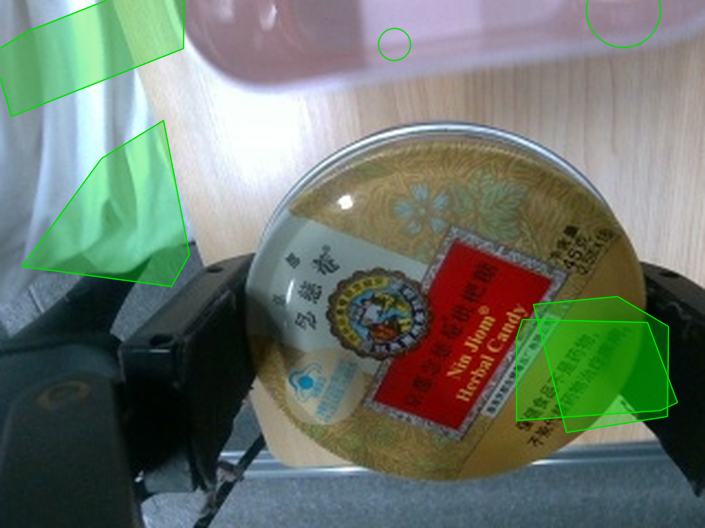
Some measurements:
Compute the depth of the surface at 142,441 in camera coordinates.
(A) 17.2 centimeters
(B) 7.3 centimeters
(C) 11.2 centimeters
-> B
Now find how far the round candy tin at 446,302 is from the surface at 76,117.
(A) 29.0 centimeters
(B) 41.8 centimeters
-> A
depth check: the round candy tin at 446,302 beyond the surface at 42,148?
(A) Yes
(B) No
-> B
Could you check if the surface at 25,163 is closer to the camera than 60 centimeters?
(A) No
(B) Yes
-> B
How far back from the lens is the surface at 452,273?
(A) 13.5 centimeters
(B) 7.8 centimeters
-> B
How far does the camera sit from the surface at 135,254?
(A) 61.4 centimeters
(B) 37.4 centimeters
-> B
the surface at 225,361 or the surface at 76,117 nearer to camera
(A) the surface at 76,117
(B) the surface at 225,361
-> B
